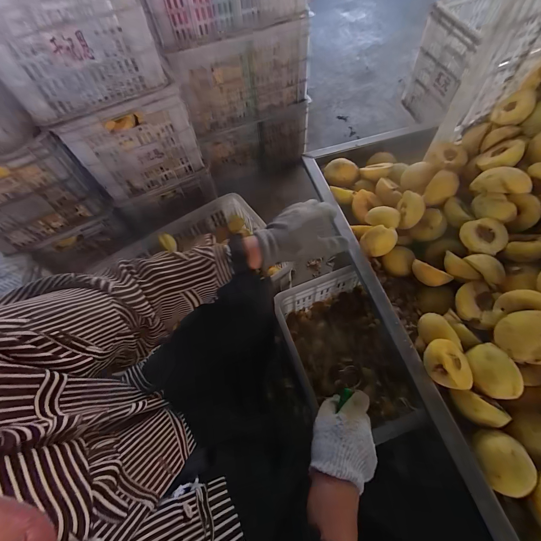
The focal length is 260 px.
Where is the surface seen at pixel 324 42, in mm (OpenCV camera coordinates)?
(387, -1625, 1872)

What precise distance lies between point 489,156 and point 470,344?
13.71 inches

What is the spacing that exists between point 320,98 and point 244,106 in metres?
0.795

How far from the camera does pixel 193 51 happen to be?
80.3cm

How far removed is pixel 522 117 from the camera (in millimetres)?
480

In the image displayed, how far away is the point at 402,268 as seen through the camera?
1.638ft

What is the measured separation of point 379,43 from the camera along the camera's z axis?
6.170 feet

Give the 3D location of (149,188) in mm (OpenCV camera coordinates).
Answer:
(-406, -277, 883)

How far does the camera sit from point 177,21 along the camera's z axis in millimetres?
758

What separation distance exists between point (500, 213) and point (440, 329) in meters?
0.237

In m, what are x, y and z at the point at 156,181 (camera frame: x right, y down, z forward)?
(-0.382, -0.299, 0.881)

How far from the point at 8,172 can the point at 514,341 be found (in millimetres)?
1099

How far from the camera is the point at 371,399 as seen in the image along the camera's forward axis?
0.618 metres

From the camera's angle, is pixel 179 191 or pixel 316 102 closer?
pixel 179 191

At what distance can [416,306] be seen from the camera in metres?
0.483

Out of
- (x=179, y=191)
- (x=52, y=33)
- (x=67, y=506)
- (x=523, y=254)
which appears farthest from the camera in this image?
(x=179, y=191)

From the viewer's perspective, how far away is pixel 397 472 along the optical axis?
0.668 m

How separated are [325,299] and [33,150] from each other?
33.52 inches

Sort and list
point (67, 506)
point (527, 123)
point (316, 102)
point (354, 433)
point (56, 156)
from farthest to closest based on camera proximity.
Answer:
point (316, 102) > point (56, 156) > point (527, 123) > point (354, 433) > point (67, 506)

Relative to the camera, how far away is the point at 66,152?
72.6 cm

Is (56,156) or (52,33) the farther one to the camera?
(56,156)

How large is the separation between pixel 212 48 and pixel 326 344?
37.24 inches

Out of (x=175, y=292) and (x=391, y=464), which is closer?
(x=175, y=292)
